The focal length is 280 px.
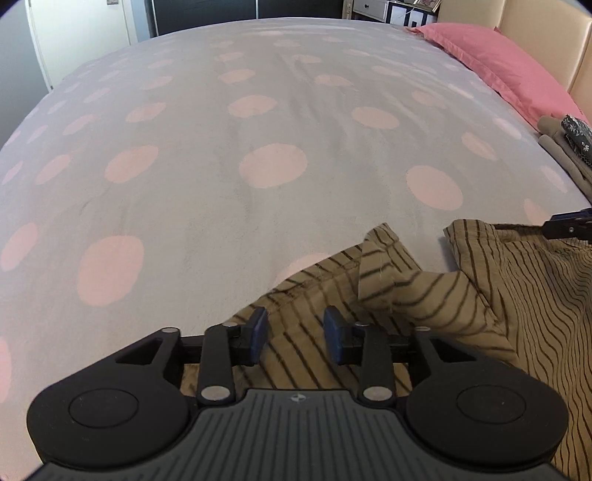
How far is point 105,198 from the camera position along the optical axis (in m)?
0.220

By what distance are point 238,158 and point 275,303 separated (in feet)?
0.510

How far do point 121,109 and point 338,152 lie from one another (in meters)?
0.359

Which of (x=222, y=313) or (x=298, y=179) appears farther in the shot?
(x=298, y=179)

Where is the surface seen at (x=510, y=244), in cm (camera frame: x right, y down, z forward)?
(19.7, -0.3, 20.3)

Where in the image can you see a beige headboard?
(547,33)

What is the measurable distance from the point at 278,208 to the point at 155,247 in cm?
10.1

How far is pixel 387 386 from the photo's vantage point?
0.063 metres

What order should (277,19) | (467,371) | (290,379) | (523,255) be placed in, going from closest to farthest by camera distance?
(467,371) < (290,379) < (523,255) < (277,19)

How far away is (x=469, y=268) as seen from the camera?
16.8cm

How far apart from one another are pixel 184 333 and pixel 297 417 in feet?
0.405

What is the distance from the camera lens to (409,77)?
0.443 meters

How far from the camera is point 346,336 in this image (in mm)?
101

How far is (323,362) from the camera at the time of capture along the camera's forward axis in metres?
0.143

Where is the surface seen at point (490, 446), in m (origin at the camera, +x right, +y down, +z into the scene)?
(0.040, 0.041, 0.035)

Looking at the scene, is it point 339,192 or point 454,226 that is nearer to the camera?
point 454,226

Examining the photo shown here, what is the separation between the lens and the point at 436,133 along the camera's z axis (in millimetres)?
309

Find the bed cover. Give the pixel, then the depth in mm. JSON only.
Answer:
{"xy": [258, 111], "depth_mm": 311}

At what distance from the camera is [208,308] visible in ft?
0.542

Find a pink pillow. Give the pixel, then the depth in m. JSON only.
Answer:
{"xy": [499, 62], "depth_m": 0.531}
